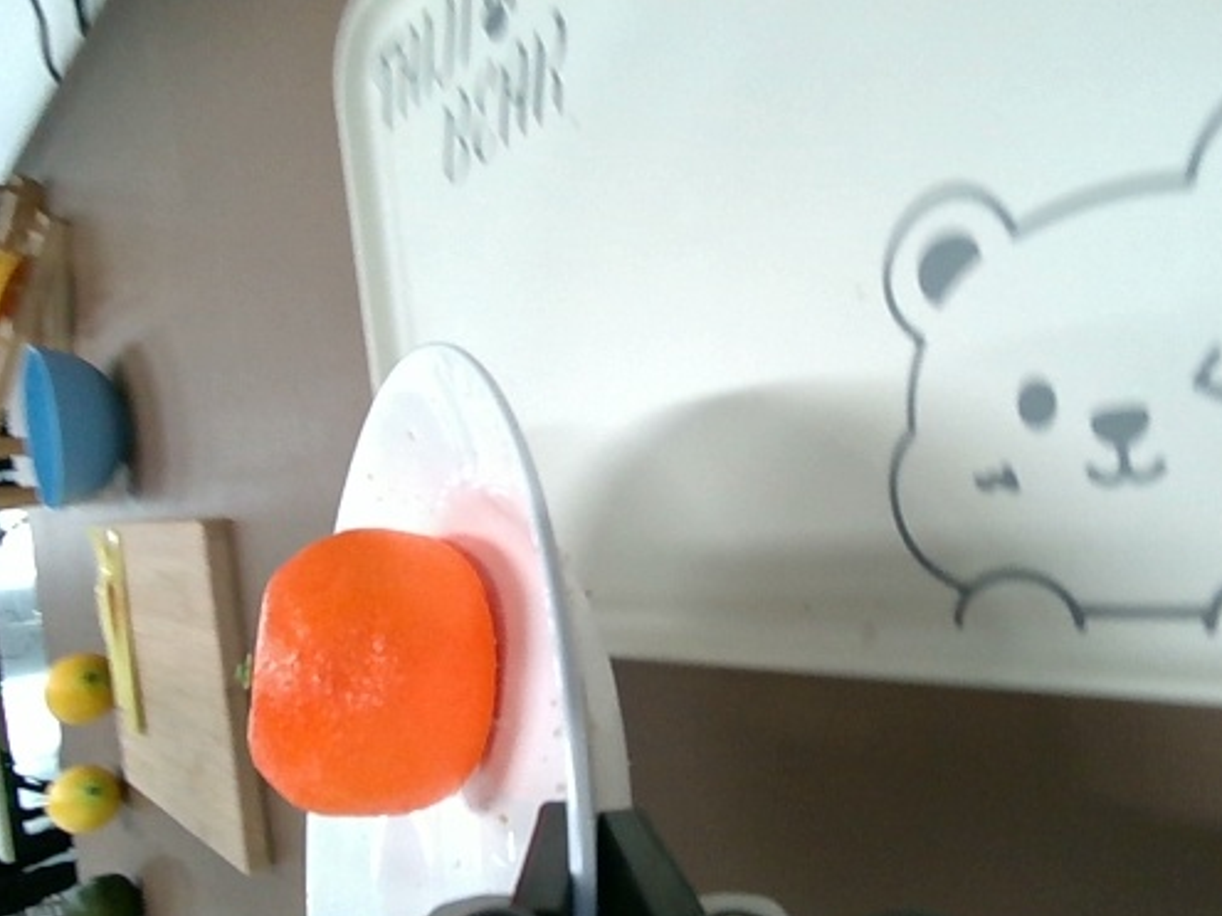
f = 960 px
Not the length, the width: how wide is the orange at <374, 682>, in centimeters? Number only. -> 6
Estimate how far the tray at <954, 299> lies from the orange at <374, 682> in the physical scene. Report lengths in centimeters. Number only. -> 16
